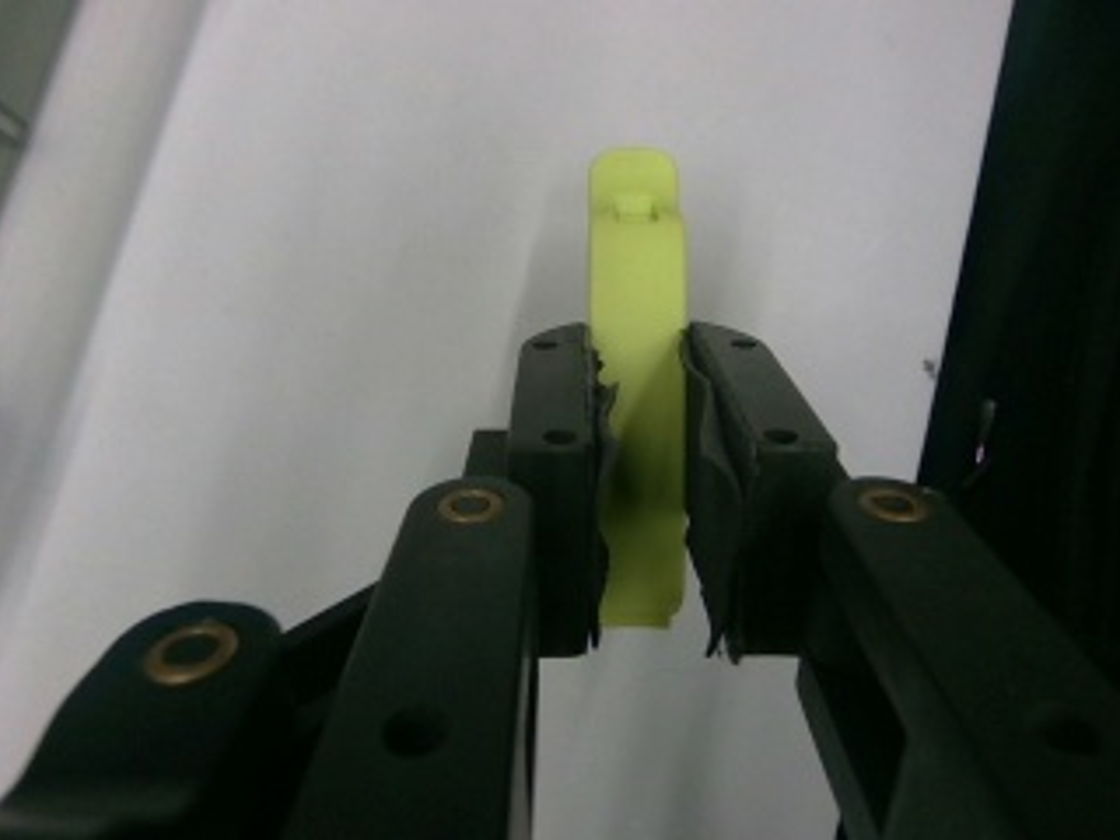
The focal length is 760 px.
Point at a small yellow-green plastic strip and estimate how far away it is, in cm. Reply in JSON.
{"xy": [638, 351], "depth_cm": 9.5}
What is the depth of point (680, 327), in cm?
9.7
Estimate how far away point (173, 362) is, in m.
0.133
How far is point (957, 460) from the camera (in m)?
0.166
